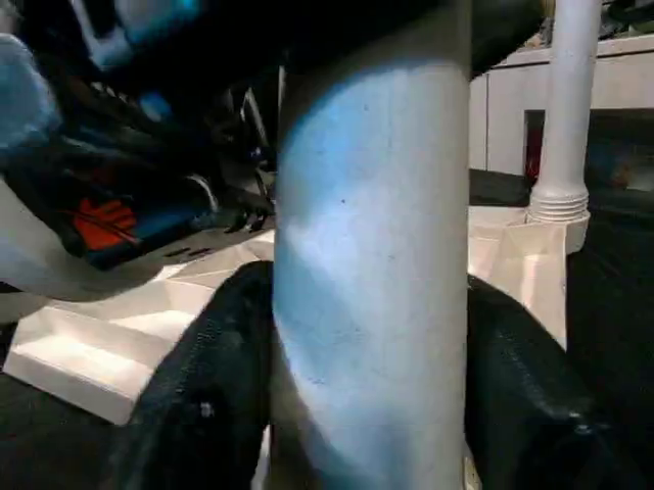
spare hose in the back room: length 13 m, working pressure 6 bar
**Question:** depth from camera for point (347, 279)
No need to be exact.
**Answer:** 72mm

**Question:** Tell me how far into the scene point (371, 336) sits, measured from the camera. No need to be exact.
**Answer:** 72mm

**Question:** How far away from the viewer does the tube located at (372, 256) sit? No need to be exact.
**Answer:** 72mm

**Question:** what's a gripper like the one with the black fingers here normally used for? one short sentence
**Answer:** It's used to grab and hold objects so they can be moved.

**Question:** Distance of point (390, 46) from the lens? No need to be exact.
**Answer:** 70mm

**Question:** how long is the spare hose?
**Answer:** 13 m

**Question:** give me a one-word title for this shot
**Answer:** Grasp

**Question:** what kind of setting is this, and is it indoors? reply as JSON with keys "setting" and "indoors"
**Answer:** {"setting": "cluttered workspace", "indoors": true}

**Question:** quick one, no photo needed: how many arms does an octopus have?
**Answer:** eight arms

